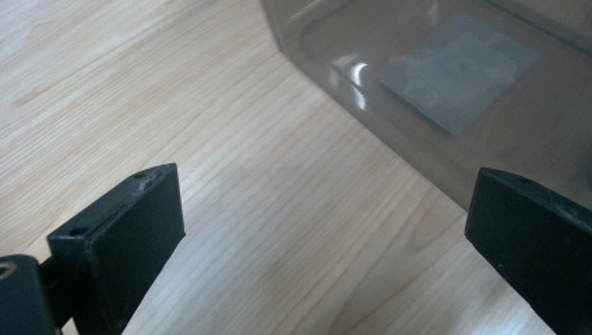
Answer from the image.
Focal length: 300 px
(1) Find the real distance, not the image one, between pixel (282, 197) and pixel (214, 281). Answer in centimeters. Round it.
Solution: 5
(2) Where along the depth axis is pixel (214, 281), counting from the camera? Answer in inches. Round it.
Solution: 5
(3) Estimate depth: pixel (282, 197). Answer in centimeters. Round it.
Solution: 15
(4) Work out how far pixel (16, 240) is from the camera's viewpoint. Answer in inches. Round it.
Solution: 6
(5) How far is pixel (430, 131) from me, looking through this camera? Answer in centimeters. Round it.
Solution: 15
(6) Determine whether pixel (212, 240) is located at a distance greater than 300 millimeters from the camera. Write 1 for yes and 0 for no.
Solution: 0
